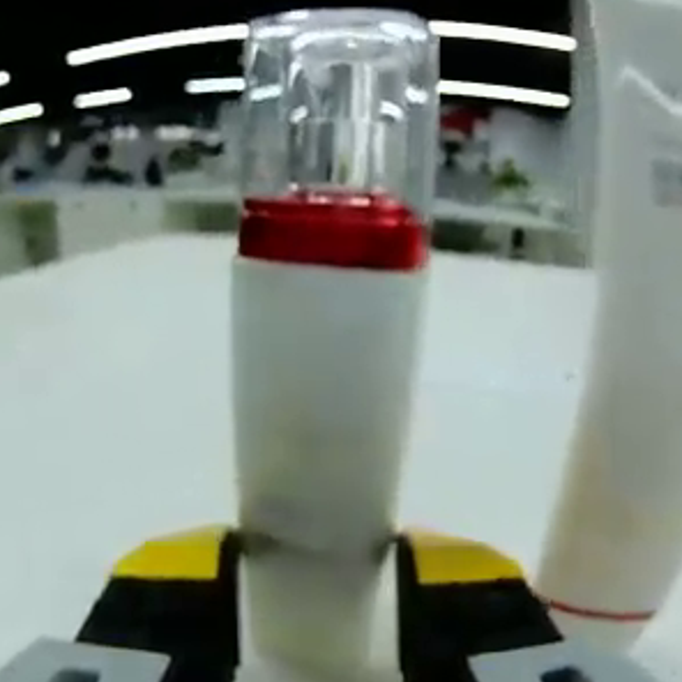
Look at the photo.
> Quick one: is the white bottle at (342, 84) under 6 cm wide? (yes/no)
Yes.
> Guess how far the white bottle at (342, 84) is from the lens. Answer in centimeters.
8.3
